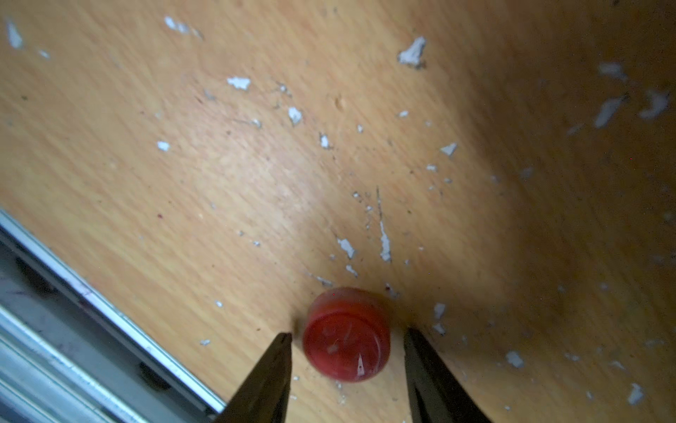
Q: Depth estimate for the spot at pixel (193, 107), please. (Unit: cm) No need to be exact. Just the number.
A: 8
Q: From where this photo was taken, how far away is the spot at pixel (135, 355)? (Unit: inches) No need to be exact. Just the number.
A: 5
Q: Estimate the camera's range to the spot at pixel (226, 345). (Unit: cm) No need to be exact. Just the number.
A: 11
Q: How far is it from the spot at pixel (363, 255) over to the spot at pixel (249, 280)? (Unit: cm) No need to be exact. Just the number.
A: 5
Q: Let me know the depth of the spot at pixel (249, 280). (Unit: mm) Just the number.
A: 96
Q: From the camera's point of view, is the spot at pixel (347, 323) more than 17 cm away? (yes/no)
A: no
